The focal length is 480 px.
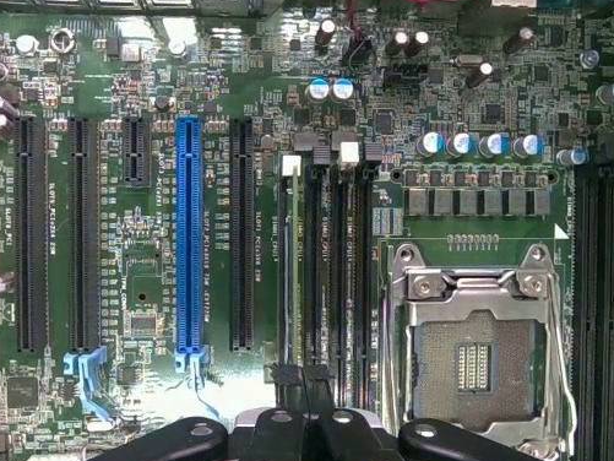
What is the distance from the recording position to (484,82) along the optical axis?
0.203m

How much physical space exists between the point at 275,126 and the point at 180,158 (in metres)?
0.040

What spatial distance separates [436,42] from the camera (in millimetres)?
200

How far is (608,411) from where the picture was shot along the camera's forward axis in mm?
210

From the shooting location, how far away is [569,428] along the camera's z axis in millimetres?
206

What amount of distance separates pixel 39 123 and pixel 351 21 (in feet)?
0.401

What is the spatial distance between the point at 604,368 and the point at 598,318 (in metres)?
0.021

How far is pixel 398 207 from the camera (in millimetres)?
200

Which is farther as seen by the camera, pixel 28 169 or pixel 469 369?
pixel 469 369

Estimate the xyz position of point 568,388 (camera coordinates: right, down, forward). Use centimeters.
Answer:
(10.9, 6.6, 20.6)

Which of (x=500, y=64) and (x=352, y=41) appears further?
(x=500, y=64)

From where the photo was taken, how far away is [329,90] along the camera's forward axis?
0.192 m

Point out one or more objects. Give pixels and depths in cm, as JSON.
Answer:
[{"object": "white clip", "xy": [289, 163], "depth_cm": 17.8}, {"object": "ram", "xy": [297, 272], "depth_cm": 19.4}, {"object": "empty chip socket", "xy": [477, 358], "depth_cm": 20.2}]

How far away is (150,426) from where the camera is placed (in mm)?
190

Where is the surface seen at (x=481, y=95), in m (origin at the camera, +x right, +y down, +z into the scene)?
(0.072, -0.056, 0.203)

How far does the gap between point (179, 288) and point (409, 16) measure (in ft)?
0.471

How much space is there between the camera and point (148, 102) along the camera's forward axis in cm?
18.8
